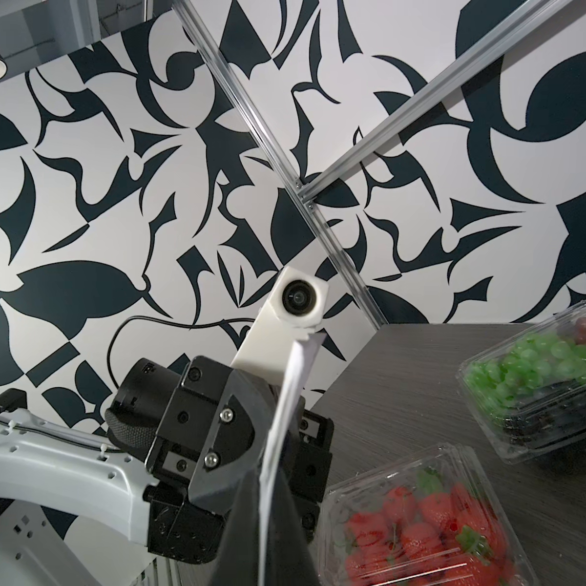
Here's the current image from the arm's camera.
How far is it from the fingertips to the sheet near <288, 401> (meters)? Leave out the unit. 0.029
